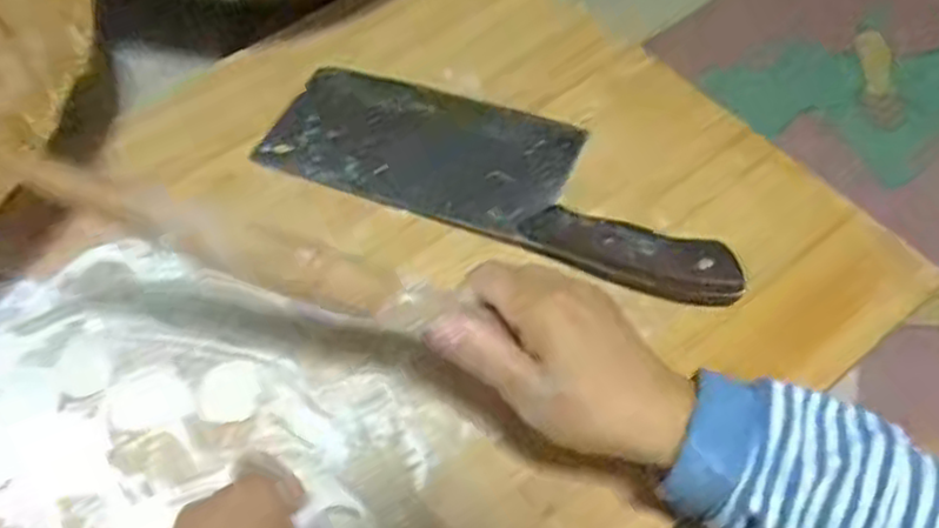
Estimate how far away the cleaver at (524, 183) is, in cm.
50.9
